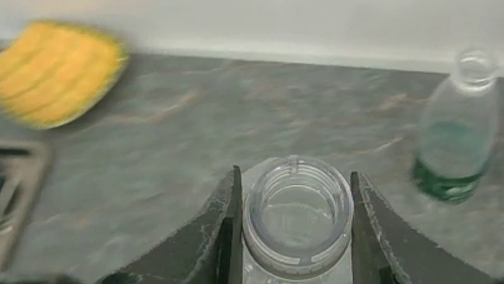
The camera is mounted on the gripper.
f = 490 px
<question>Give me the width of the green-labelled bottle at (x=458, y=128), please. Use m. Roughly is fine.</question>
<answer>About 0.06 meters across.</answer>
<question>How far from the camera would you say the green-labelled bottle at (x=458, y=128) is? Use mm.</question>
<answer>I'd estimate 397 millimeters.</answer>
